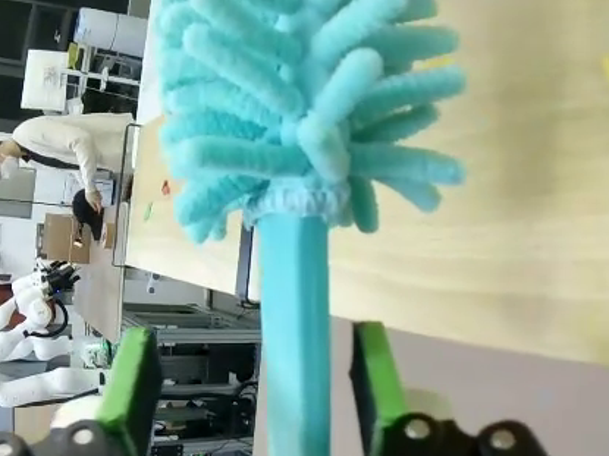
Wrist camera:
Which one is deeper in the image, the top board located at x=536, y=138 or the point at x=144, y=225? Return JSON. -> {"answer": "point at x=144, y=225"}
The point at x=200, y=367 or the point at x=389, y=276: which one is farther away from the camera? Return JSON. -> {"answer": "point at x=200, y=367"}
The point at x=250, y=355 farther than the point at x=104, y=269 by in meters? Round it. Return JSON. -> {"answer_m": 0.3}
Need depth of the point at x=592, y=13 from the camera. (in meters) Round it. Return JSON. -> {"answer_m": 0.2}
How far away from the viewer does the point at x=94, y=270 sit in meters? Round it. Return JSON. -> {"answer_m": 2.4}
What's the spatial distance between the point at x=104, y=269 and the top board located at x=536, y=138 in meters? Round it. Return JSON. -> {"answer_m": 2.3}
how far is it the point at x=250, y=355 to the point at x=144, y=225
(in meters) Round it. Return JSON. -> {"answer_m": 2.0}
